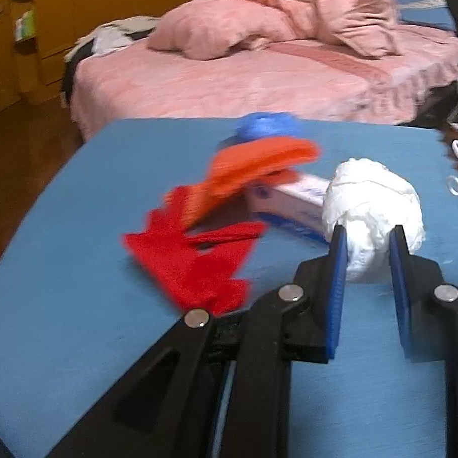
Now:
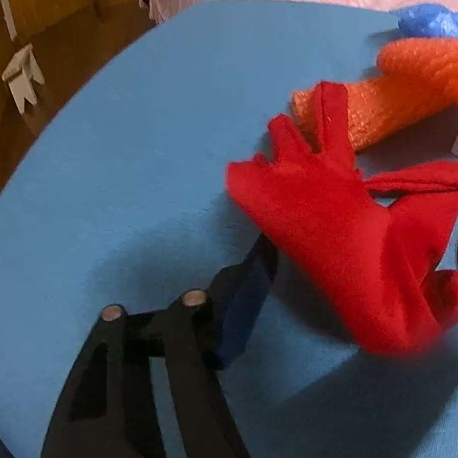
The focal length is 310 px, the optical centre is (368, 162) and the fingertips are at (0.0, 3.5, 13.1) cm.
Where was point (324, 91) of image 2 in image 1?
[175, 193]
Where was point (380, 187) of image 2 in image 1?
[199, 241]
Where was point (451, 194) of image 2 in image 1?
[245, 241]
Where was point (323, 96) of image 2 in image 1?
[174, 196]
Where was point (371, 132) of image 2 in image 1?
[198, 213]
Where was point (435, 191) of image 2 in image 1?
[233, 240]
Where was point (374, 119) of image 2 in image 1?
[201, 205]
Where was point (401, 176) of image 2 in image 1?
[209, 234]
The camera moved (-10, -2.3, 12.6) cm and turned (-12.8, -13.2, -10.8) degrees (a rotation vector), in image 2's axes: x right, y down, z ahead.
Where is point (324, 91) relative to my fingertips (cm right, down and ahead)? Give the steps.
In image 1: (175, 193)
Lens distortion: too large to triangulate
Depth ≈ 17.0 cm
Right of the camera = (x − centre x) × depth / focal length = (324 − 368) × 17.0 / 310 = -2.4 cm
Down from the camera = (y − centre y) × depth / focal length = (91 − 162) × 17.0 / 310 = -3.9 cm
Offset = (right, down, depth) − fingertips = (-2.4, -3.9, 17.0) − (0.0, 3.5, 13.1) = (-2.4, -7.4, 3.9) cm
Between the fingers? no
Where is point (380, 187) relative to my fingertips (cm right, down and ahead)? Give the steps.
In image 1: (199, 241)
Lens distortion: too large to triangulate
Depth ≈ 14.5 cm
Right of the camera = (x − centre x) × depth / focal length = (380 − 368) × 14.5 / 310 = 0.6 cm
Down from the camera = (y − centre y) × depth / focal length = (187 − 162) × 14.5 / 310 = 1.2 cm
Offset = (right, down, depth) − fingertips = (0.6, 1.2, 14.5) − (0.0, 3.5, 13.1) = (0.6, -2.3, 1.4) cm
Between the fingers? no
